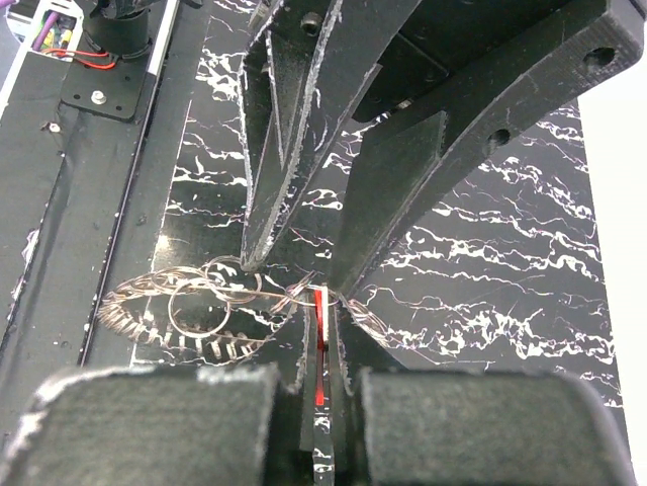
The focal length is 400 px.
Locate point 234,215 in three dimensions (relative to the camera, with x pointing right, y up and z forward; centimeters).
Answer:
(-10.6, 3.6, 44.9)

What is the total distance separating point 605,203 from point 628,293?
0.167 m

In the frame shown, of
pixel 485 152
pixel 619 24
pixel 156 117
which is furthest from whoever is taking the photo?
pixel 156 117

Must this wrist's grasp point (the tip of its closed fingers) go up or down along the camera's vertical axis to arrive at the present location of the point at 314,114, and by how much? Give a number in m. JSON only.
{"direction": "up", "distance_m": 0.056}

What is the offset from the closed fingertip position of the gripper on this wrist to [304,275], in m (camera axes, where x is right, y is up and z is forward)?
(-0.025, -0.014, 0.312)

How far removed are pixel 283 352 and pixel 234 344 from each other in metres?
0.345

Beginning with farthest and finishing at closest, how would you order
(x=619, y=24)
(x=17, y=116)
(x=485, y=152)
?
(x=17, y=116) → (x=485, y=152) → (x=619, y=24)

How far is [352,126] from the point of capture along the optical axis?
54.9 cm

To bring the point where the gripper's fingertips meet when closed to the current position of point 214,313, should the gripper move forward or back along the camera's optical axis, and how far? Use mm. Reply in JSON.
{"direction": "forward", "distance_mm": 263}

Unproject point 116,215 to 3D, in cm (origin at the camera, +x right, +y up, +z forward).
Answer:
(-21.4, 3.3, 40.0)

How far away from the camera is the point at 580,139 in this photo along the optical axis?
29.63 inches

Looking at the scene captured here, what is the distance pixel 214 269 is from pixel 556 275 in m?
0.525

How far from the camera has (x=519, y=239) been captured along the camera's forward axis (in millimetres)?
613

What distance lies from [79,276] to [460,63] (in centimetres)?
38.0

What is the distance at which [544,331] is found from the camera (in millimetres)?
582

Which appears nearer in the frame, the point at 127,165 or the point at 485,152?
the point at 485,152

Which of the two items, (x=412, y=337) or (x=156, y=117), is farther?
(x=412, y=337)

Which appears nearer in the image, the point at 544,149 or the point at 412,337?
the point at 412,337

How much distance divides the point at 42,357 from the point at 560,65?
0.421 metres

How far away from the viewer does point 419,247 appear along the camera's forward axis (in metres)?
0.535

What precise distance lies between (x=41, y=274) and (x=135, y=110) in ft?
0.644

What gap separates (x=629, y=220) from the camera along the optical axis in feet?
2.148

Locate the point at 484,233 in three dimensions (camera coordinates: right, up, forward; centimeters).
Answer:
(23.5, 2.1, 58.9)

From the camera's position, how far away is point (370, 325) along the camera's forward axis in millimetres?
477

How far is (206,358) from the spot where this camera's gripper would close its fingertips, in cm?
29.0

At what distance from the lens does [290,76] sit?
13.0 cm

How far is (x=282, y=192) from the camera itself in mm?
119
